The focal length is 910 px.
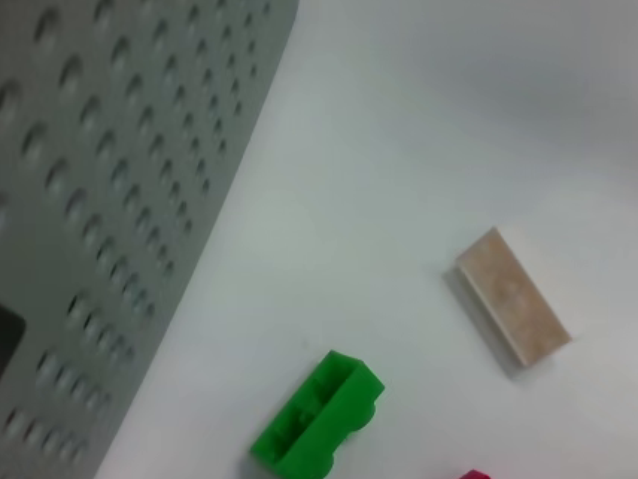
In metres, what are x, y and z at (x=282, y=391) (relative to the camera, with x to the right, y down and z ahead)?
(-0.009, 0.037, 0.220)

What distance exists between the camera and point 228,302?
22.6 cm

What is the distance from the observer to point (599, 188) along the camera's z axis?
23.8 centimetres

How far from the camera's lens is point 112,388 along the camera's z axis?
7.37 inches

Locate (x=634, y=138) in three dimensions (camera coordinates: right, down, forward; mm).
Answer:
(82, -26, 243)

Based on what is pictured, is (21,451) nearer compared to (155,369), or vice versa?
(21,451)

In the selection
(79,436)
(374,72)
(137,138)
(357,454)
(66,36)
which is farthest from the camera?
(374,72)

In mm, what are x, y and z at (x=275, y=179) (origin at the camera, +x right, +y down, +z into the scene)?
(-12, -16, 238)

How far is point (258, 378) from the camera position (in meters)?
0.22

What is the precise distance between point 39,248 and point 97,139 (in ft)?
0.06

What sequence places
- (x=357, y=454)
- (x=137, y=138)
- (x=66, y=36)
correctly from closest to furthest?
(x=66, y=36)
(x=137, y=138)
(x=357, y=454)

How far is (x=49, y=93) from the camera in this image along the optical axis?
0.363 ft

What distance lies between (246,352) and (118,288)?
0.06 metres

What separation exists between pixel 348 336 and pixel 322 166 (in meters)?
0.05

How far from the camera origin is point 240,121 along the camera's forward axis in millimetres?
217

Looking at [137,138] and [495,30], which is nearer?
[137,138]

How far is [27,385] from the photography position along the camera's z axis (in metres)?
0.14

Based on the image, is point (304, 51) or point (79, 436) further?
point (304, 51)

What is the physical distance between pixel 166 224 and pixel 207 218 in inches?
1.52

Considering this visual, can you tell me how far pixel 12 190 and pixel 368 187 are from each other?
13.7 cm

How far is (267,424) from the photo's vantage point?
21.7 centimetres

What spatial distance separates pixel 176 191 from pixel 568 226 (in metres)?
0.11

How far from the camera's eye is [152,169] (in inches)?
6.30
